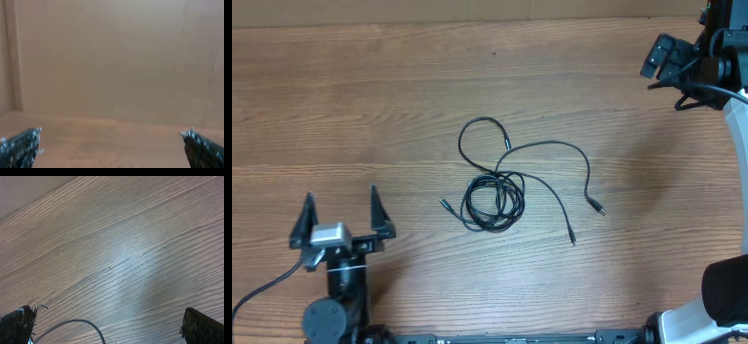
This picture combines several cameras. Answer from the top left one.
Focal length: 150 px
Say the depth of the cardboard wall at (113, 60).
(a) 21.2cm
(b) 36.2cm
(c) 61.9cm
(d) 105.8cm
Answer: (c)
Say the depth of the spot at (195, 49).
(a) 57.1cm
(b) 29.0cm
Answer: (a)
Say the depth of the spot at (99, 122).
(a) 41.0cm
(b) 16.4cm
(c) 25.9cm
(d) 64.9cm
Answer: (d)
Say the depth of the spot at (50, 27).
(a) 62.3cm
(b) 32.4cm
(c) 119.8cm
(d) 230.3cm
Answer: (a)
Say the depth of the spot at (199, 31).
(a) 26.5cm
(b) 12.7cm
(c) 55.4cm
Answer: (c)
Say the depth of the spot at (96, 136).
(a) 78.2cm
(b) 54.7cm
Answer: (b)
